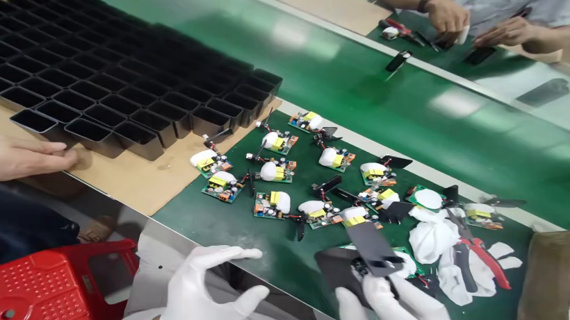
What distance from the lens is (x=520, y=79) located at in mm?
948

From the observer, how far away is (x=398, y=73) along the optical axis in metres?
1.291

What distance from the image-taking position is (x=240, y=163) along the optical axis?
372 mm

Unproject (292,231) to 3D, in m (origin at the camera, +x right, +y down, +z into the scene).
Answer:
(0.011, 0.140, 0.332)

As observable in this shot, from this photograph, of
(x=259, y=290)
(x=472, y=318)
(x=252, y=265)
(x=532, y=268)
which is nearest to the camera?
(x=259, y=290)

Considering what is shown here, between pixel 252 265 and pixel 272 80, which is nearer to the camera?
pixel 252 265

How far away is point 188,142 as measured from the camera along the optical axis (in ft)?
1.217

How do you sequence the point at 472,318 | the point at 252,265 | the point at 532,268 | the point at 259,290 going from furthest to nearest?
1. the point at 532,268
2. the point at 472,318
3. the point at 252,265
4. the point at 259,290

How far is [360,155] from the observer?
467 mm

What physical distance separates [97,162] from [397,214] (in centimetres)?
46.3

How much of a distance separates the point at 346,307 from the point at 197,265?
141 mm

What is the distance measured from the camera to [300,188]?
15.28 inches

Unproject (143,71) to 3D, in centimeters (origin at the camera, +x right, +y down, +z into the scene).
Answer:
(-22.5, -18.7, 36.7)

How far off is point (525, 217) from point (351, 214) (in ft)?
1.233

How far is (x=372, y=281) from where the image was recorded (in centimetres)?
17.7

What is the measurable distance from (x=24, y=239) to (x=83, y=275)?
17.3cm

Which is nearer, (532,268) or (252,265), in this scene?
(252,265)

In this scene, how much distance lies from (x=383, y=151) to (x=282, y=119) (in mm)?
203

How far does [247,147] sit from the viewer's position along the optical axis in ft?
1.310

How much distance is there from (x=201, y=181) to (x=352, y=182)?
258 millimetres

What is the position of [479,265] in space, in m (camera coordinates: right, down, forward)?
(0.301, 0.224, 0.393)

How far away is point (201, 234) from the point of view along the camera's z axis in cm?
28.3
